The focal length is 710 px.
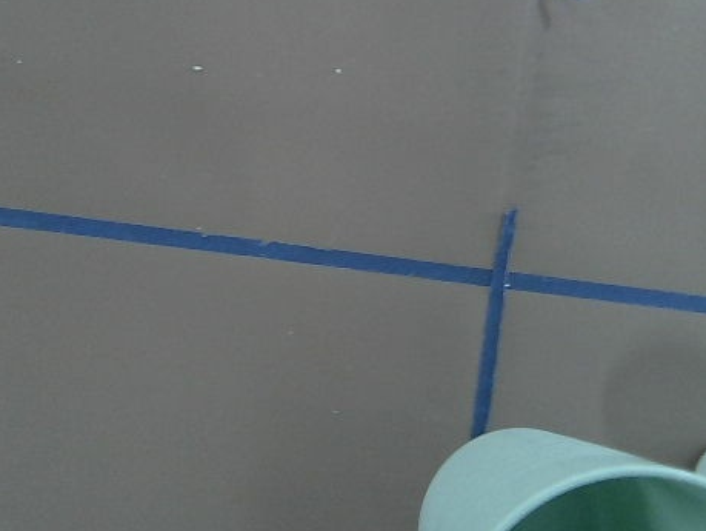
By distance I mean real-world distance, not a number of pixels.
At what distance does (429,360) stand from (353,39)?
18.6cm

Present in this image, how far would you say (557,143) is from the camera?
404mm

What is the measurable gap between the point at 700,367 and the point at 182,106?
1.092ft

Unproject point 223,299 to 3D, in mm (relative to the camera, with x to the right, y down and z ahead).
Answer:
(-71, 18, 399)

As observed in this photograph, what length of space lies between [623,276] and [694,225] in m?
0.05

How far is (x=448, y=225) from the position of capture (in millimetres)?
404

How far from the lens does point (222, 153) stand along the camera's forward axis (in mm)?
395

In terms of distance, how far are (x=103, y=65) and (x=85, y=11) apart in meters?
0.03

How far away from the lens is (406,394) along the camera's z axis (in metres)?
0.41

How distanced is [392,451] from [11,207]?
0.811ft

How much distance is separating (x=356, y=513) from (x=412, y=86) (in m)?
0.24

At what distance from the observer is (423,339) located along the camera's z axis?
1.325 feet

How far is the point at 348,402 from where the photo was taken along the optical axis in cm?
40.5

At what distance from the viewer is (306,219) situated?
0.40m

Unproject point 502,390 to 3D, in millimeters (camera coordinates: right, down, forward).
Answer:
(85, 71, 409)

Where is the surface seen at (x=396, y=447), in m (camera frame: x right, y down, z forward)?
(0.024, 0.101, 0.405)

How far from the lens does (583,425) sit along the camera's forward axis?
41.3cm

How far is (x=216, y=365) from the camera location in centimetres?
40.1
